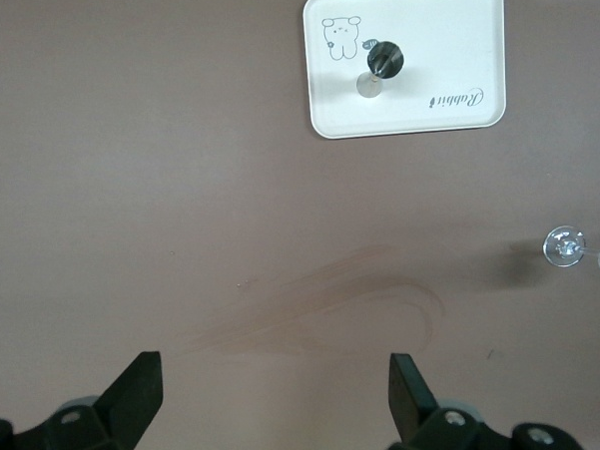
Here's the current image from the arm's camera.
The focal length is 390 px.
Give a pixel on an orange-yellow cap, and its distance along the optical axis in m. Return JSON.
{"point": null, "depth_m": null}
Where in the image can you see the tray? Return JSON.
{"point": [446, 42]}
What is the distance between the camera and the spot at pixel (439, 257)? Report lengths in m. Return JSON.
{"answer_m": 0.641}
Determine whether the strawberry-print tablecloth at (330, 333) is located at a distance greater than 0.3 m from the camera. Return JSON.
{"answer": null}
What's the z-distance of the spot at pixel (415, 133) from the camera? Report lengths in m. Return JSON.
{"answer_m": 0.620}
